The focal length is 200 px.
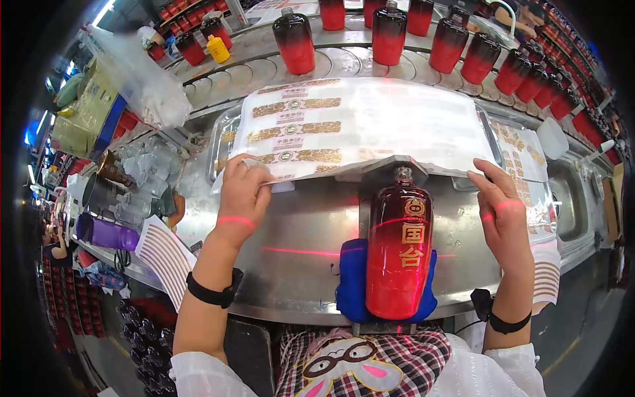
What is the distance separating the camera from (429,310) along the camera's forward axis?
0.272m

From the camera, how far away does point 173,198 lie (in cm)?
41.2

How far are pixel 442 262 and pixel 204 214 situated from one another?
1.651 feet

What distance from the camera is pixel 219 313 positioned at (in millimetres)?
247

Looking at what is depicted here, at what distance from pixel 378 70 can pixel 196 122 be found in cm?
55.0

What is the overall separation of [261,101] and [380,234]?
37.8 centimetres

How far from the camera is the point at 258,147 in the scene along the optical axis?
0.366m

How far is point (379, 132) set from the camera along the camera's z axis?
33.4 cm

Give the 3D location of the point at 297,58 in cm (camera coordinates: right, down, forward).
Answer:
(-7.5, -37.0, 39.8)

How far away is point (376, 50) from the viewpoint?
0.399 metres

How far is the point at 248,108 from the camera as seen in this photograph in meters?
0.396

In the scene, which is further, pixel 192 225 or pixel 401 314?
pixel 192 225

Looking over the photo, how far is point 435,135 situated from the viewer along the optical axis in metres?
0.321

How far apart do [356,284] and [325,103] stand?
338 millimetres

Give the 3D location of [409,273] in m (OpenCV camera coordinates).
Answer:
(0.094, 0.074, 0.214)

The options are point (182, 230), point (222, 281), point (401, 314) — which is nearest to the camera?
point (401, 314)

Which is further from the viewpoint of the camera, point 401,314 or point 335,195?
point 335,195

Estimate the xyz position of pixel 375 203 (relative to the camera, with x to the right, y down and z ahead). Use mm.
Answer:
(59, -6, 247)

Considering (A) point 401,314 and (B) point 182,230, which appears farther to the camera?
(B) point 182,230

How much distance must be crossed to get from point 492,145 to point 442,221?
8.47 inches

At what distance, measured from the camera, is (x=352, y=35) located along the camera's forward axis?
18.52 inches

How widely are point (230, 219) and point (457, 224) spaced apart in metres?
0.394

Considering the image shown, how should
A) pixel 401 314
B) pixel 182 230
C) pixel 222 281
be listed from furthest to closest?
pixel 182 230
pixel 222 281
pixel 401 314
